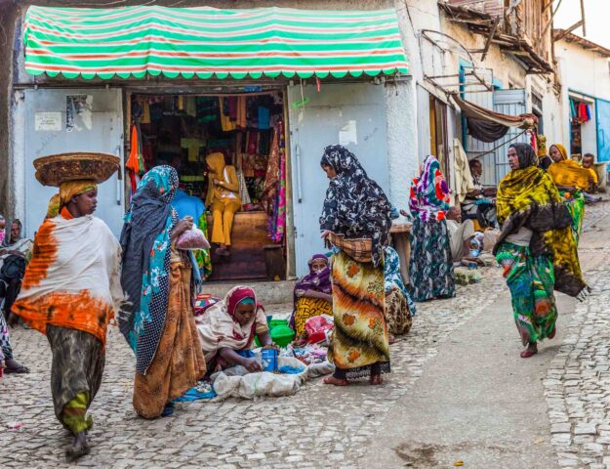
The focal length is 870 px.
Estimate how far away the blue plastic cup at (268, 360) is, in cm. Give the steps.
Edges: (269, 348), (269, 371)
Actual size ≈ 17.6 cm
Size in pixels = 371 - 348 = 23 px
Distance from the camera = focal length * actual size / size in pixels = 870 * 17.6 / 23 = 665.7 cm
